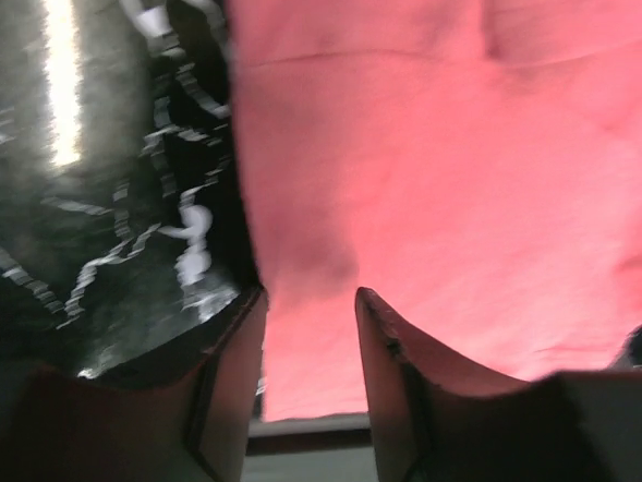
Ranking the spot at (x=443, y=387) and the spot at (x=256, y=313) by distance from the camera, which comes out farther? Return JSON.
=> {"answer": "spot at (x=256, y=313)"}
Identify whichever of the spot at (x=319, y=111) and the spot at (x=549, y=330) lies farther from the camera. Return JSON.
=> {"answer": "spot at (x=549, y=330)"}
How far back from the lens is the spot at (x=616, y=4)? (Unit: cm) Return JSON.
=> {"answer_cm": 12.3}
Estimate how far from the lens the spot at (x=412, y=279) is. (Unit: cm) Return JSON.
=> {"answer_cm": 16.4}
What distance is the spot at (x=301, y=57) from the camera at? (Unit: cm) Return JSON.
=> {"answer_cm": 10.9}
